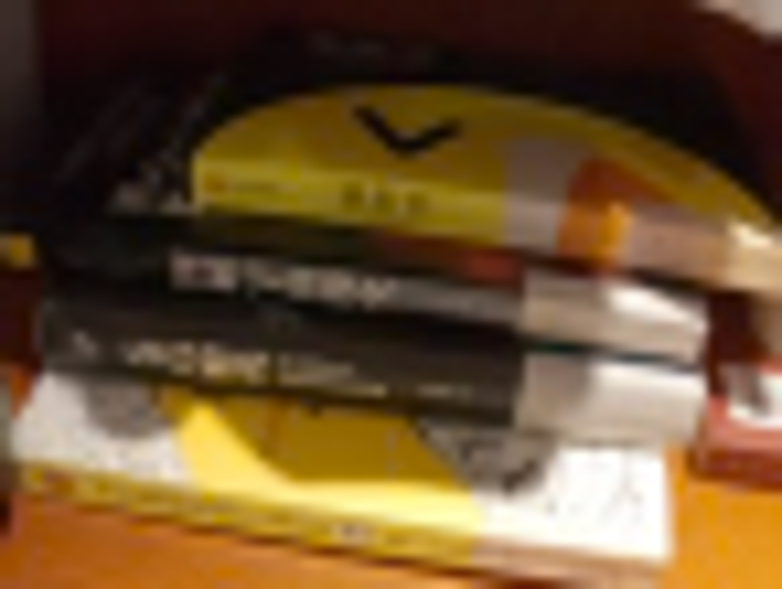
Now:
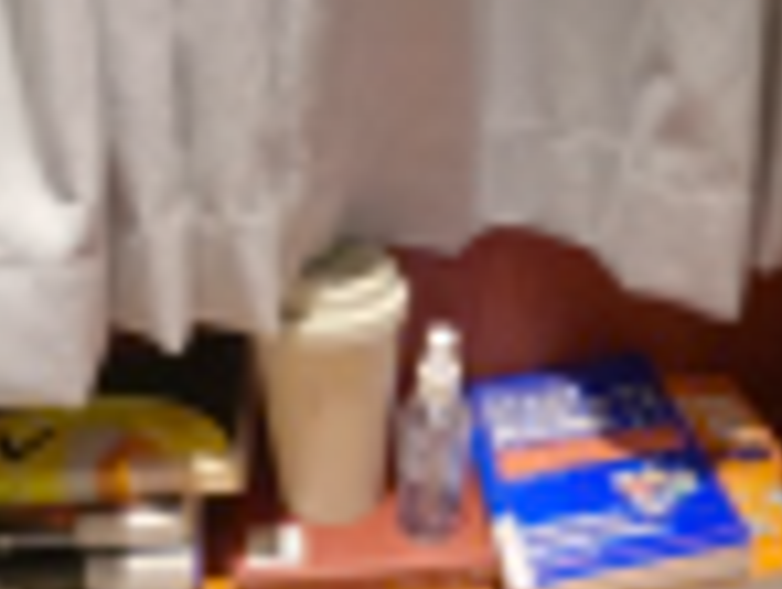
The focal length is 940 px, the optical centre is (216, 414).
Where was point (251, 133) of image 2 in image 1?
out of view
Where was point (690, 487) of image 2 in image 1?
out of view
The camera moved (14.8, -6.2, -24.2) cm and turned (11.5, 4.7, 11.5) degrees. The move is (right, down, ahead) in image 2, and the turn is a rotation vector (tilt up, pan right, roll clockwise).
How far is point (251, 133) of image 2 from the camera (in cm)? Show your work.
Same point in image 1: out of view, so can't triangulate
Depth by eye ~ 40.8 cm
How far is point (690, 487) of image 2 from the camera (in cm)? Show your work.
Same point in image 1: out of view, so can't triangulate
Depth by eye ~ 51.8 cm
